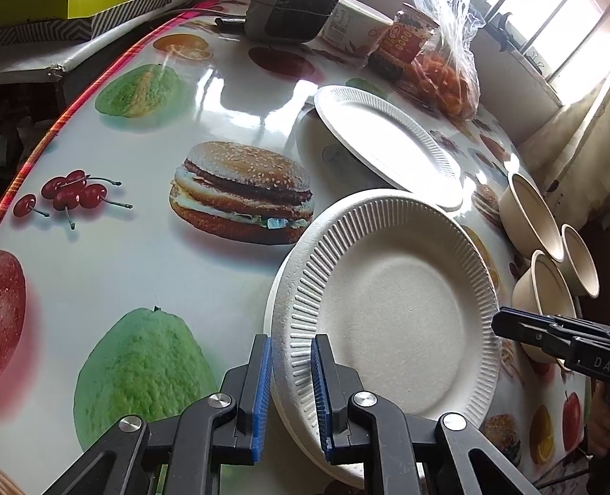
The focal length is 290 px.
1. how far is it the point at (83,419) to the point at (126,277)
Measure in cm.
Somewhere around 7.6 cm.
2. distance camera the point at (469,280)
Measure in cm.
18.6 cm or so.
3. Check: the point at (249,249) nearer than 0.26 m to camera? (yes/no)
yes
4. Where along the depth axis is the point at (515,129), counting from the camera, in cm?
Looks like 67.6 cm.
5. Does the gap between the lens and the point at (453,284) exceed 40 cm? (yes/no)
no
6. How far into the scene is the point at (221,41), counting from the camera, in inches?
Maybe 11.2 in.
